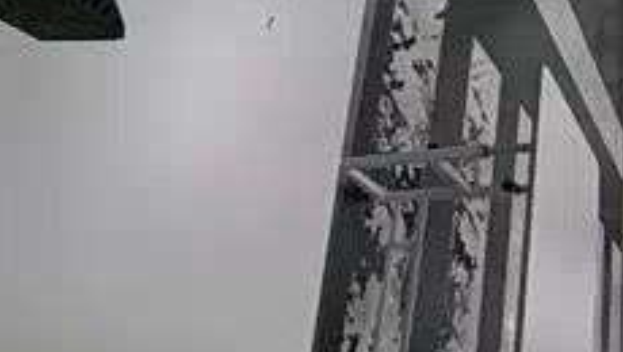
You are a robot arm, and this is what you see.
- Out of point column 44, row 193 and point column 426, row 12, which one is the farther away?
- Point column 426, row 12 is further away.
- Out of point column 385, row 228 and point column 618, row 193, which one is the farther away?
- Point column 618, row 193 is further away.
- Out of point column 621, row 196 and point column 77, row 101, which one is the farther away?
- Point column 621, row 196 is further away.
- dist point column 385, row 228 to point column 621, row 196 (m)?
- It comes to 4.73 metres.
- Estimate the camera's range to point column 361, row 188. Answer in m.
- It's roughly 1.93 metres from the lens.
